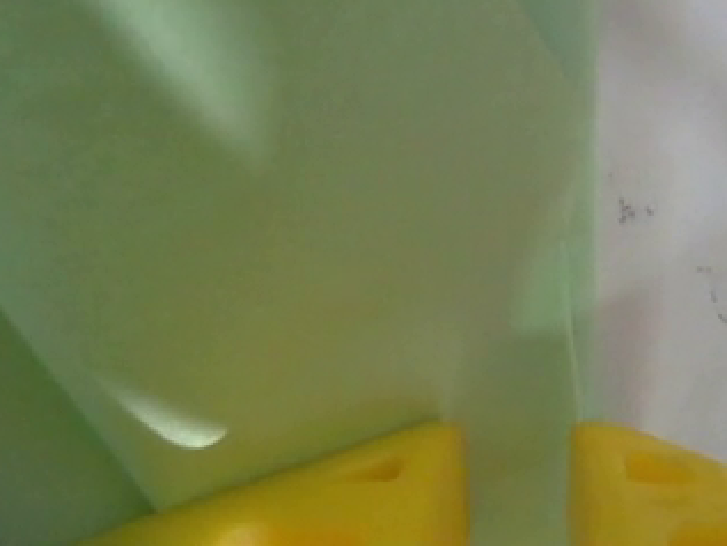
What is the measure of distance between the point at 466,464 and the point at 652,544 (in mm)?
30

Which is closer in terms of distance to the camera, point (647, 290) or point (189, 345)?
point (189, 345)

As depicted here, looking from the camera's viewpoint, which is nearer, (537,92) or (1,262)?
(1,262)

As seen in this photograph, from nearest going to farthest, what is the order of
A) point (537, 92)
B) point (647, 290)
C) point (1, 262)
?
point (1, 262), point (537, 92), point (647, 290)

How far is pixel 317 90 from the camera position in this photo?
0.071 metres

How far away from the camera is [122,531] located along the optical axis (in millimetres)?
73

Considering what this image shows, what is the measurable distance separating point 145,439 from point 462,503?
0.116ft

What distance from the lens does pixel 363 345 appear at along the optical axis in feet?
0.269

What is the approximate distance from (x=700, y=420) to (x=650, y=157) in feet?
0.151

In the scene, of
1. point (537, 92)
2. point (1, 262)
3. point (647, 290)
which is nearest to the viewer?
point (1, 262)

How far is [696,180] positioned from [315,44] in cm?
5.6

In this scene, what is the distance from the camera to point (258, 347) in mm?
76

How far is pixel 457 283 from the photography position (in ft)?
0.281

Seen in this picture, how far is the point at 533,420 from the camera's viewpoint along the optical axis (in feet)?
0.325

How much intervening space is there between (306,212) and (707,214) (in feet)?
0.190

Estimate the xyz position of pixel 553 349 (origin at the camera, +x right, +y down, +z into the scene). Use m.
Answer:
(0.021, 0.008, 0.097)

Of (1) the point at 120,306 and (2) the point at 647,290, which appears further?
(2) the point at 647,290

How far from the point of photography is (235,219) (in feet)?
0.232

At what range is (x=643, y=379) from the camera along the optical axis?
111 mm

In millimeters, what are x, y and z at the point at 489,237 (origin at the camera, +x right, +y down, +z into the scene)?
(12, -3, 86)

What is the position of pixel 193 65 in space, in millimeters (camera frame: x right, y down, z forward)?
(-12, -15, 65)

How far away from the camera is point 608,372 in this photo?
0.349ft
